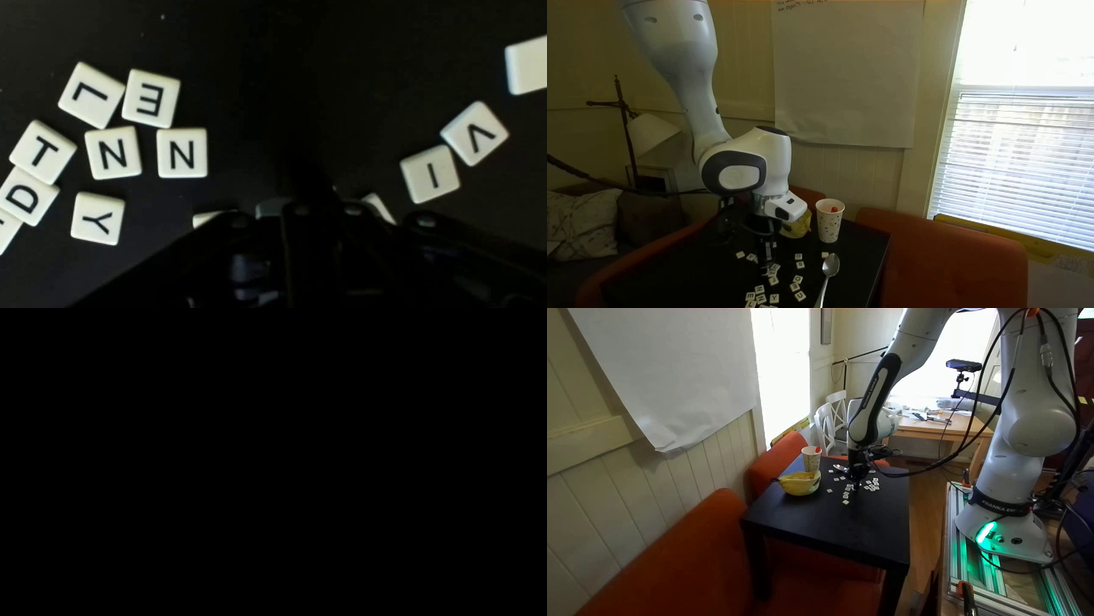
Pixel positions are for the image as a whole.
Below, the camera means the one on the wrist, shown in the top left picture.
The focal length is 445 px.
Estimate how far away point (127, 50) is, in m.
0.158
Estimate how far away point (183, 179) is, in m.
0.171
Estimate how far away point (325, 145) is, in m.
0.169
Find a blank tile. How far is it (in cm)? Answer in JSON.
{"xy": [534, 65], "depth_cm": 16.2}
